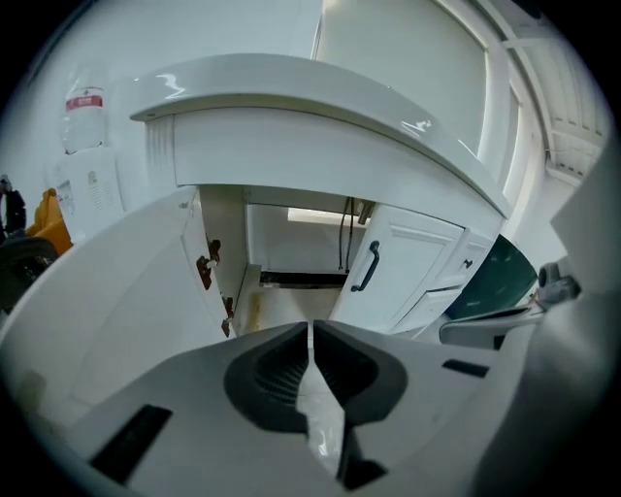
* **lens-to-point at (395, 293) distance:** 34.8 centimeters
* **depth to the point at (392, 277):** 30.6 centimeters
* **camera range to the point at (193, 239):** 17.4 centimeters
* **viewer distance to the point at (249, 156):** 14.2 centimeters
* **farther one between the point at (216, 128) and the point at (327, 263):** The point at (327, 263)
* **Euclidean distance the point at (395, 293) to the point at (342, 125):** 38.5 centimeters
